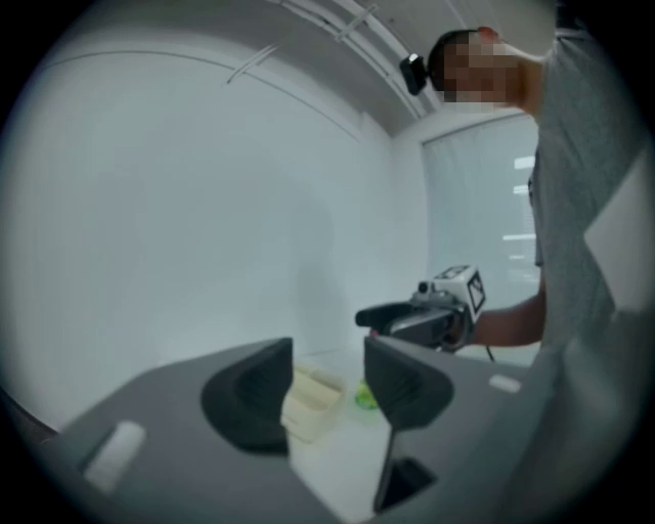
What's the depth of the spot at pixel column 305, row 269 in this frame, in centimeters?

Its depth is about 68.2 centimeters.

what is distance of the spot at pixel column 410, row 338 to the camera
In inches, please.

It's about 5.4 inches away.

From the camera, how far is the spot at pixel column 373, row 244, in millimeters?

It's roughly 969 millimeters from the lens.

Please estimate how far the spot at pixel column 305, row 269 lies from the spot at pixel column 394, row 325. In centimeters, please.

I get 56.7 centimeters.

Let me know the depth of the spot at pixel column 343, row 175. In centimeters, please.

Close to 83.4 centimeters.

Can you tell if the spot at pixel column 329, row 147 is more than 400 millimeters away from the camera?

Yes

